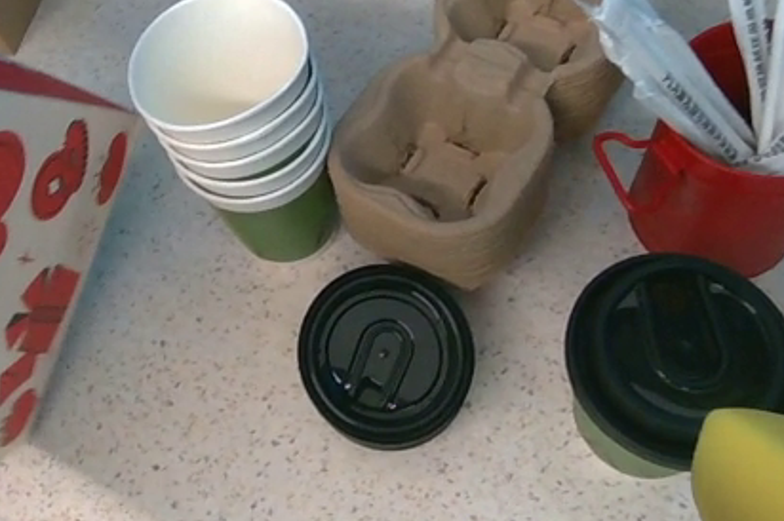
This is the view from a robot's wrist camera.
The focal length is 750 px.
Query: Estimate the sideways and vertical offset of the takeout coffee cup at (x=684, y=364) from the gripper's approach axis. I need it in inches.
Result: 5.6 in to the right, 4.9 in down.
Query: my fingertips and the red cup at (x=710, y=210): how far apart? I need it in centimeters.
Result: 33.5 cm.
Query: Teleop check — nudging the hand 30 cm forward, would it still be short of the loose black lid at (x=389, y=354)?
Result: No.
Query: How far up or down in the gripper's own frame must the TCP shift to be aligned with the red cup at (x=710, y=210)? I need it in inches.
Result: 4.2 in down.
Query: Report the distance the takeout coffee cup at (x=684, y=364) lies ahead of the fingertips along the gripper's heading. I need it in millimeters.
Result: 159 mm.
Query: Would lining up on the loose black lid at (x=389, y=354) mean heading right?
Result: Yes.
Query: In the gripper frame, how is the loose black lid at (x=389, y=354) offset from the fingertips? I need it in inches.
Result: 1.5 in to the right, 7.4 in down, 9.5 in forward.
